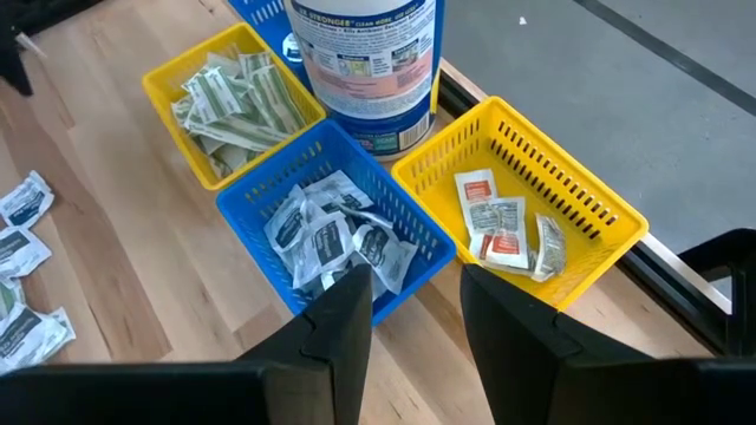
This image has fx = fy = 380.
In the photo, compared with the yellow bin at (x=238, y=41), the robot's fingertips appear lower.
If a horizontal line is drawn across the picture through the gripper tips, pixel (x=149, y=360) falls below it.
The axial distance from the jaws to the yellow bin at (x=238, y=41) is 311 millimeters.
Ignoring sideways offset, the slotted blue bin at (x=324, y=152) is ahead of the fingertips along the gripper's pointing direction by 230 millimeters.
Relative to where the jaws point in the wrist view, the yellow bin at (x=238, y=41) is 82 millimeters up.
